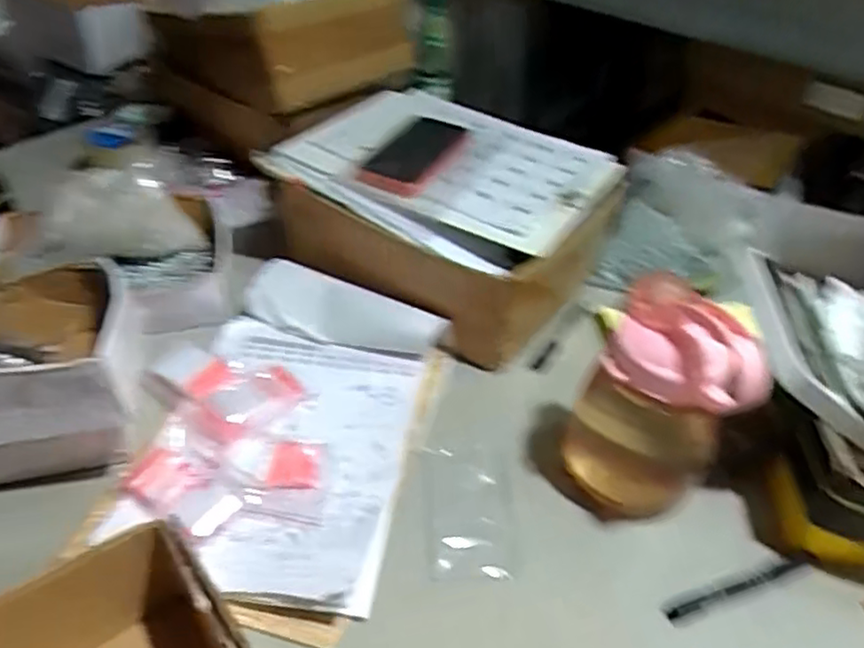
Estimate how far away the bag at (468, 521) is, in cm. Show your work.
Opposite edges: (464, 448), (474, 578)
Physical size ≈ 10.7 cm
Apparent size = √((474 − 464)² + (578 − 448)²) = 130 px
Focal length ≈ 670 px
Depth = focal length × physical size ÷ apparent size = 670 × 10.7 ÷ 130 = 55.1 cm
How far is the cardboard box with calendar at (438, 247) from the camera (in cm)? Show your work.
Opposite edges: (257, 152), (547, 322)
Physical size ≈ 37.4 cm
Apparent size = √((547 − 257)² + (322 − 152)²) = 336 px
Depth = focal length × physical size ÷ apparent size = 670 × 37.4 ÷ 336 = 74.6 cm
